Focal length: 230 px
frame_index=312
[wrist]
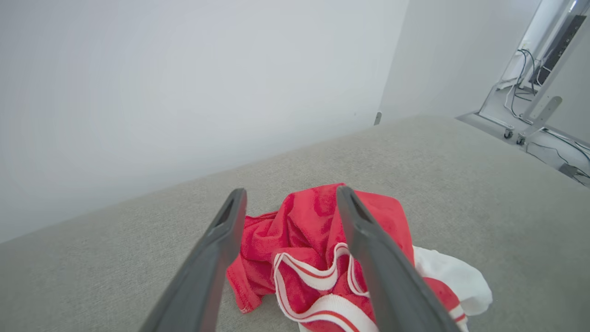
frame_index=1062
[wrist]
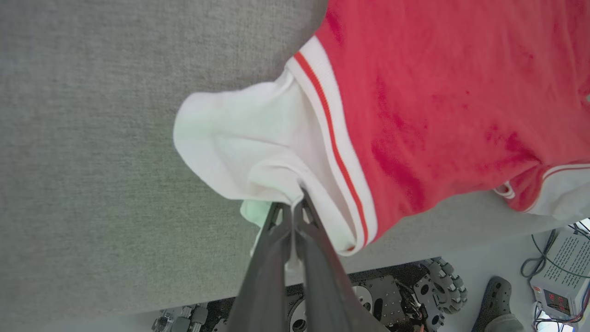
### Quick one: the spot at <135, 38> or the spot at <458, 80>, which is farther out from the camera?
the spot at <458, 80>

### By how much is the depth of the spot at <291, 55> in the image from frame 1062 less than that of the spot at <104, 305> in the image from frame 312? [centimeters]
12.1 centimetres

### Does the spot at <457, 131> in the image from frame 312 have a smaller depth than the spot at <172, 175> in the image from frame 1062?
no

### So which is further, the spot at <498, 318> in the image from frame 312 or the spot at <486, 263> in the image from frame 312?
the spot at <486, 263> in the image from frame 312

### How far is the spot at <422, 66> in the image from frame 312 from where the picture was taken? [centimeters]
about 71.1 centimetres

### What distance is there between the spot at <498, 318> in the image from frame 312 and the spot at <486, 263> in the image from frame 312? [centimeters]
about 5.9 centimetres

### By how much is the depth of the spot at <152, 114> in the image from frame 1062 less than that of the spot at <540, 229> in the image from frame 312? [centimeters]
19.2 centimetres

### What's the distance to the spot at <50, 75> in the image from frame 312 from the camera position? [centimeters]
about 30.5 centimetres

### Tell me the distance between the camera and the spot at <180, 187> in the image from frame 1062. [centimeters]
about 11.7 centimetres

